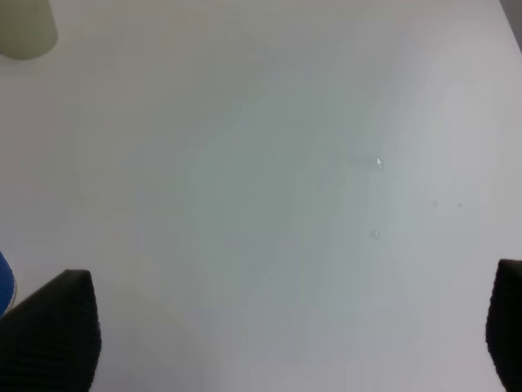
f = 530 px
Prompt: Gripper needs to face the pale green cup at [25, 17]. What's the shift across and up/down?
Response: 0.200 metres to the left / 0.027 metres up.

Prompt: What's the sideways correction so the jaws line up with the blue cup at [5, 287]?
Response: 0.164 metres to the left.

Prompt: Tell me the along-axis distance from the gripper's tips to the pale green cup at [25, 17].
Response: 0.362 metres.

